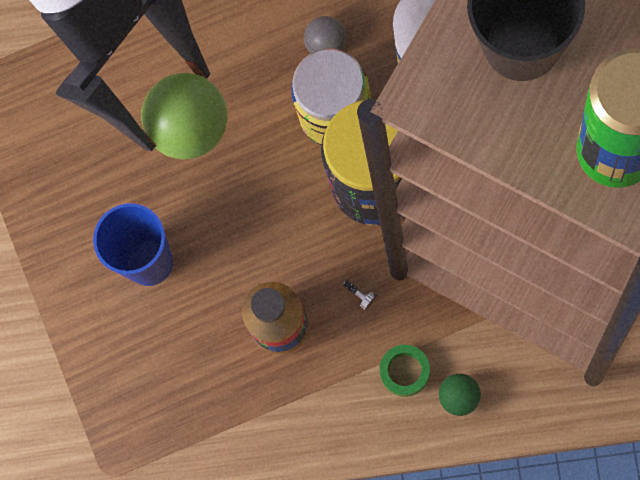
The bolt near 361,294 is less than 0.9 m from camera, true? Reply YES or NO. NO
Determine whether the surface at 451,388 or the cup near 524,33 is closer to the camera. The cup near 524,33
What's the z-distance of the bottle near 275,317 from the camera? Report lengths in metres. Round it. 1.6 m
